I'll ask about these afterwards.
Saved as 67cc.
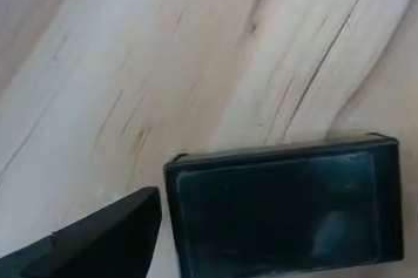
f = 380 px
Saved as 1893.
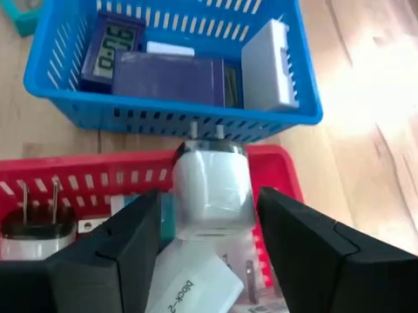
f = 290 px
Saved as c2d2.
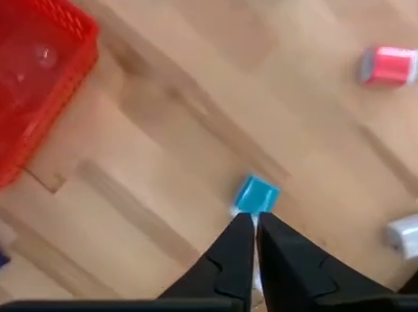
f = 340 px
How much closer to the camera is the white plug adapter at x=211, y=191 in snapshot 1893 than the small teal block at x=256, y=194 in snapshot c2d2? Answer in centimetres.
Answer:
18.1
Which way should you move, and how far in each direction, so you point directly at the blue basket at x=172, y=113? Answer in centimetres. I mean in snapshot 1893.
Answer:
1.9 left and 2.4 up
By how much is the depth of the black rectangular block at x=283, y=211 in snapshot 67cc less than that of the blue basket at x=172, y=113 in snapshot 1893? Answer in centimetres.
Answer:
4.9
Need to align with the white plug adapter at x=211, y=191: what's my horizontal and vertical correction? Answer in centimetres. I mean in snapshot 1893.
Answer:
0.3 left and 0.9 up
